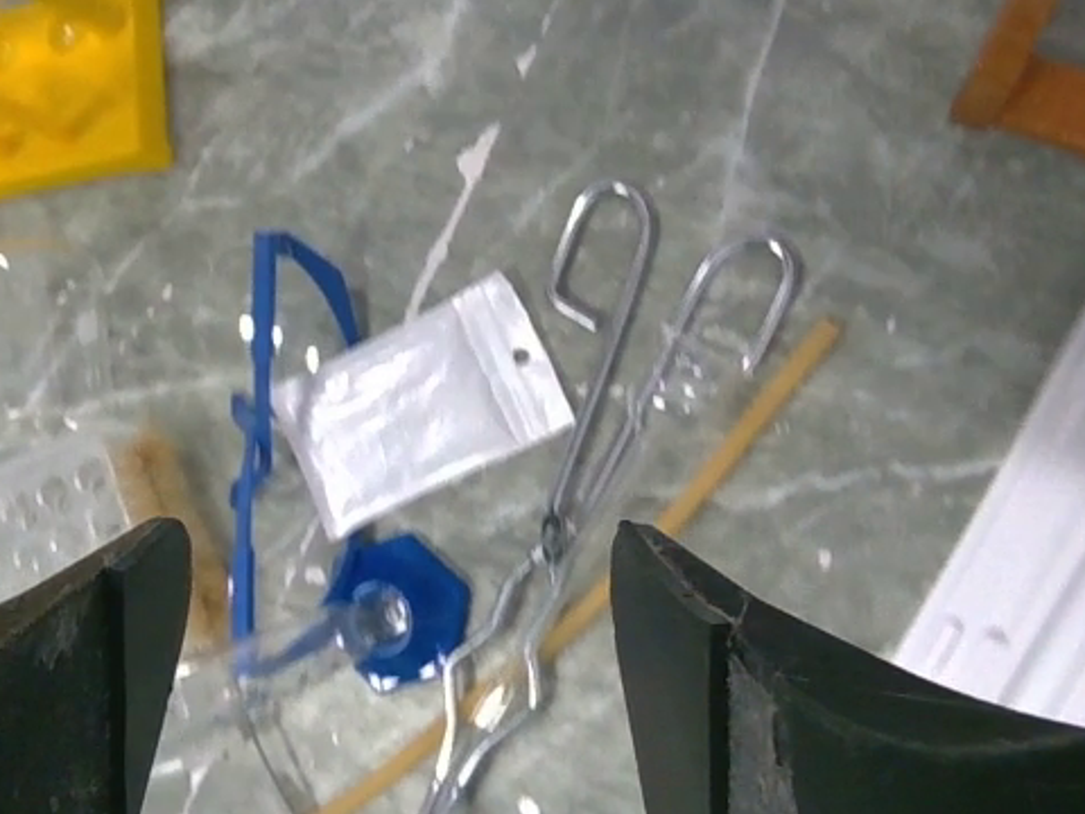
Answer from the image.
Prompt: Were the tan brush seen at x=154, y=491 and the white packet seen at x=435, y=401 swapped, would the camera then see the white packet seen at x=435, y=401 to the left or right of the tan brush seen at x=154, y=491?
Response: left

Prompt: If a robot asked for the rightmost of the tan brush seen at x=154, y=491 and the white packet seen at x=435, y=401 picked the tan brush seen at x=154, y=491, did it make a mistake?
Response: yes

